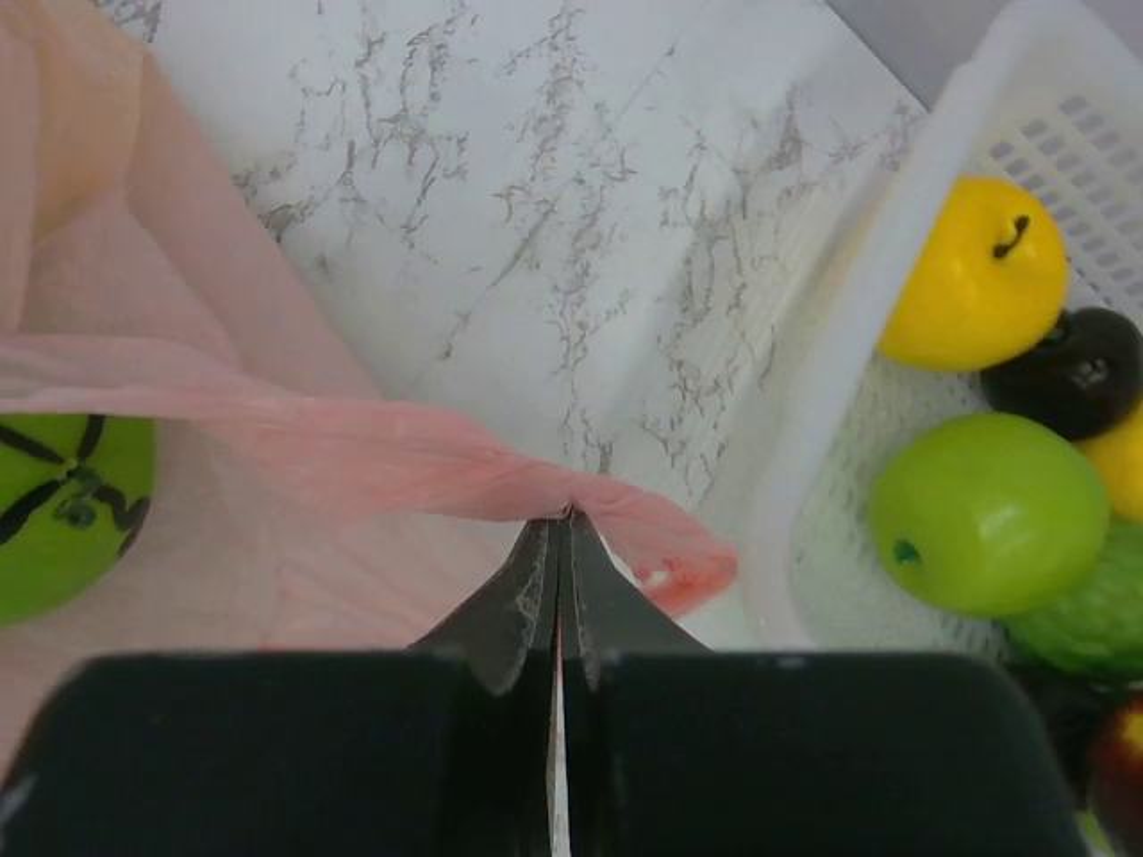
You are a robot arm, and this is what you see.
The width of the green apple located at 990,513 is 8.0cm.
In this image, the depth of the green apple located at 990,513 is roughly 24.6cm.
The white lattice basket sits 27.0cm from the camera.
In camera coordinates, the yellow fruit located at 983,299 has a depth of 26.5cm.
